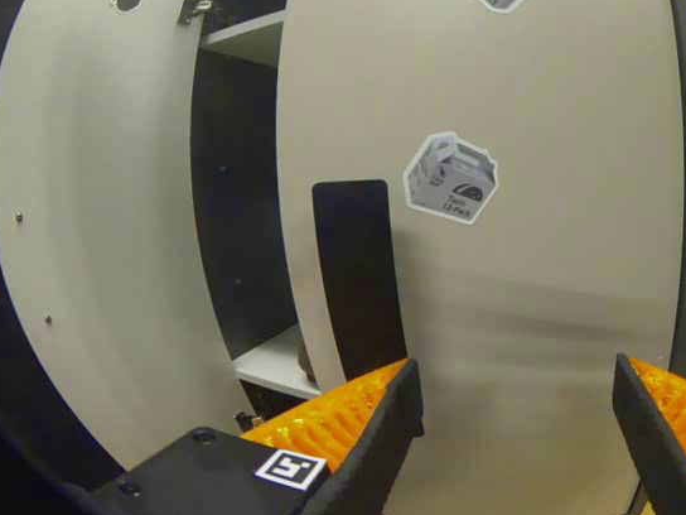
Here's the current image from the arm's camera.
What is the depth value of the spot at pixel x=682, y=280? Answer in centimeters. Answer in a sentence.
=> The depth is 19.7 centimetres.
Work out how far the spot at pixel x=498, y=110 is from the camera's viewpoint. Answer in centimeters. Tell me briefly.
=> Roughly 20.6 centimetres from the viewpoint.
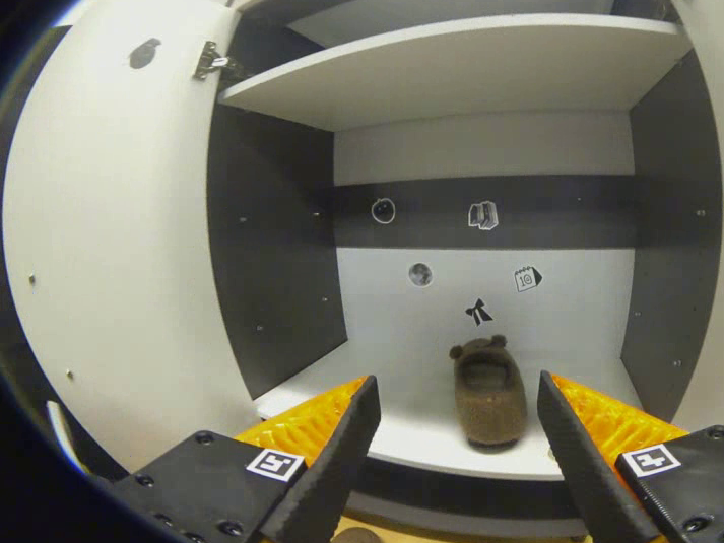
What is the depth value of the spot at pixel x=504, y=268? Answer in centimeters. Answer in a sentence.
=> The depth is 44.9 centimetres.
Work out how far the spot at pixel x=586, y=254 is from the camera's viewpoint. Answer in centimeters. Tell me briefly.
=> Roughly 38.0 centimetres from the viewpoint.
